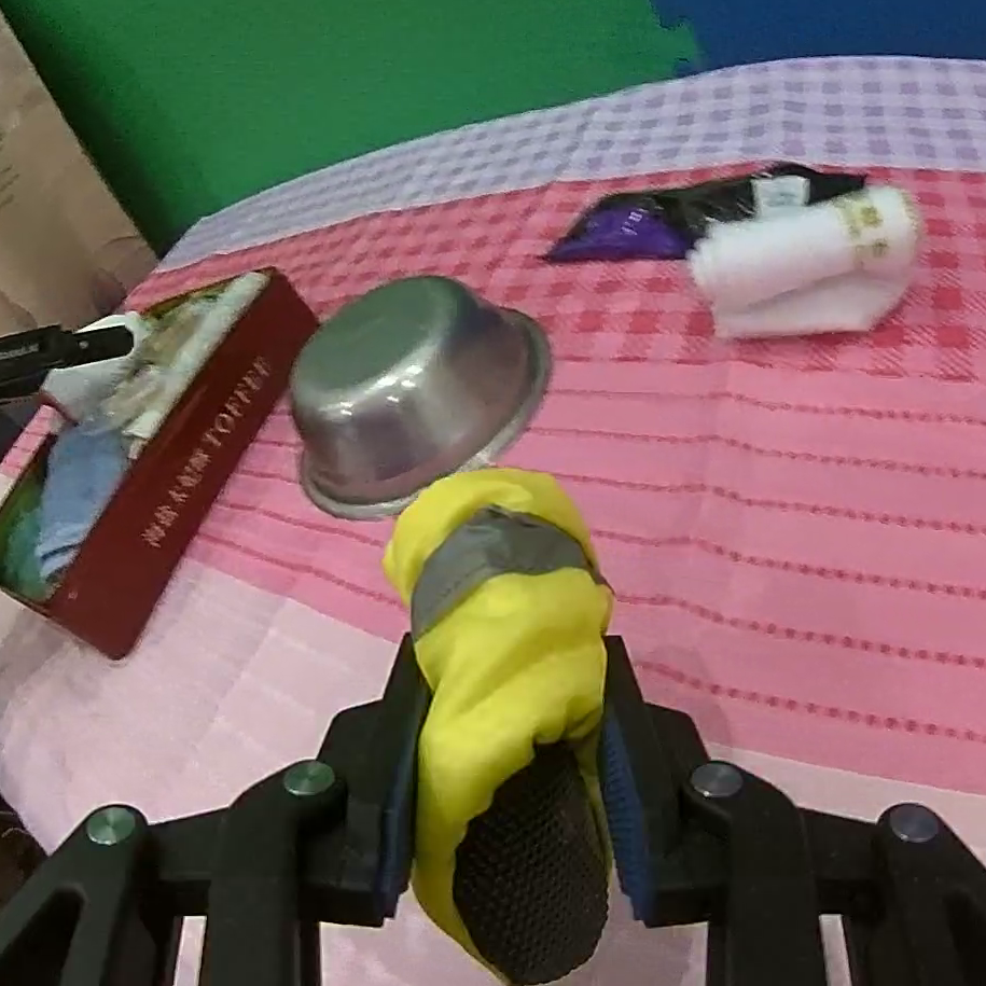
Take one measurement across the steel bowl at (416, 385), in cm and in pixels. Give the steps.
Physical size ≈ 11.6 cm
Edges: (301, 446), (532, 321)
Size in the image = √((532 − 301)² + (446 − 321)²) = 263 px
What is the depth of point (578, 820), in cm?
10.0
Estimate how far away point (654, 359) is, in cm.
25.8
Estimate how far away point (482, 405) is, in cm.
25.9
